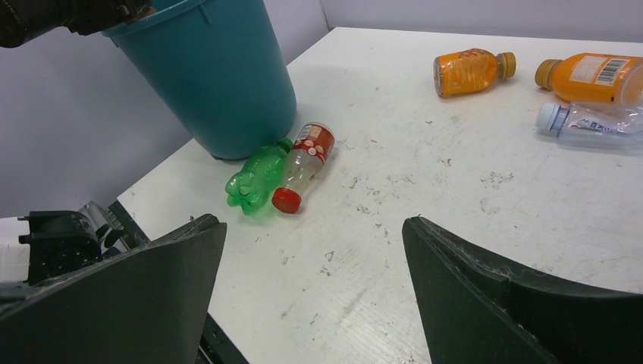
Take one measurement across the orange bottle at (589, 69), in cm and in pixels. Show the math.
Actual size: about 6.1 cm
Opposite edges: (588, 100), (590, 53)
Size in pixels = sqrt((590 - 588)^2 + (100 - 53)^2) = 47 px
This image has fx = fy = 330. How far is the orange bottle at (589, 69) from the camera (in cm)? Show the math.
Distance from the camera = focal length * actual size / size in pixels = 330 * 6.1 / 47 = 42.8 cm
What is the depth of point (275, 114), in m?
0.559
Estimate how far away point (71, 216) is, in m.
0.411
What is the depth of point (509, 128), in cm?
46.1
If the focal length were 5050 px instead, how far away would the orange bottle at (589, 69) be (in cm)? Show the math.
Distance from the camera = focal length * actual size / size in pixels = 5050 * 6.1 / 47 = 655.4 cm
